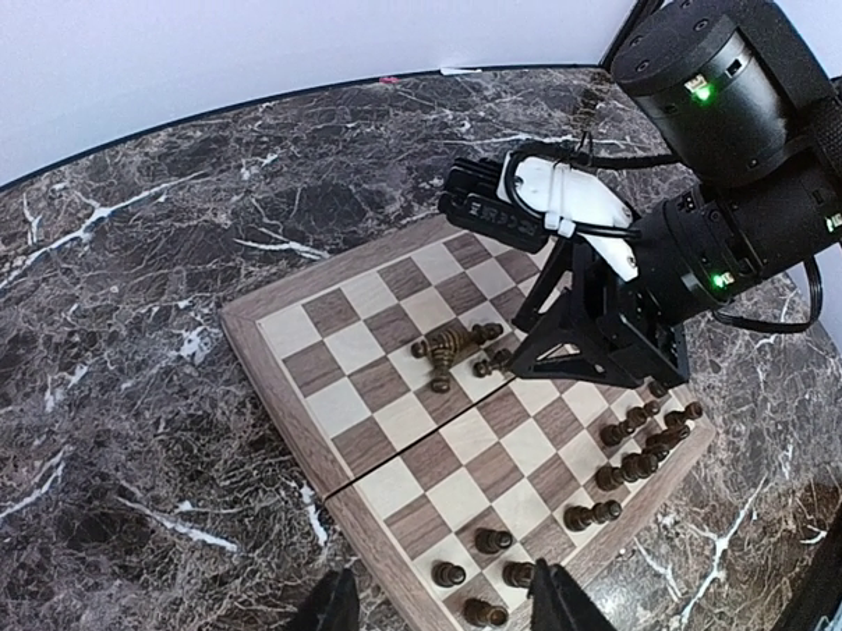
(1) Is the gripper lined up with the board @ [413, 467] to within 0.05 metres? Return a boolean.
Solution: False
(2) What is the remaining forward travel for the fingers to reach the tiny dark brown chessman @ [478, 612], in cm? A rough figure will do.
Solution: About 9 centimetres
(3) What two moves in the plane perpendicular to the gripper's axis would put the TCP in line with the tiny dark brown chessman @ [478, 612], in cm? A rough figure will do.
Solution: Right 2 centimetres and down 15 centimetres
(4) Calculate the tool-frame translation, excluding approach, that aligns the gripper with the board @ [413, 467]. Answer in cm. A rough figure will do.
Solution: Left 2 centimetres and down 10 centimetres
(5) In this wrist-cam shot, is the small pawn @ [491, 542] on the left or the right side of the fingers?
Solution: Right
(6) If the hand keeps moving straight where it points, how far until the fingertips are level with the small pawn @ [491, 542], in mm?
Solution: About 128 millimetres
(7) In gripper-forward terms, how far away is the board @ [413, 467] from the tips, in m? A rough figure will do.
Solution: About 0.16 metres
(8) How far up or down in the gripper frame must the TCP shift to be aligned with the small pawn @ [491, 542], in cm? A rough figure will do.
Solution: Down 13 centimetres
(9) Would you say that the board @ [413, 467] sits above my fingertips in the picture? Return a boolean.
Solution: True
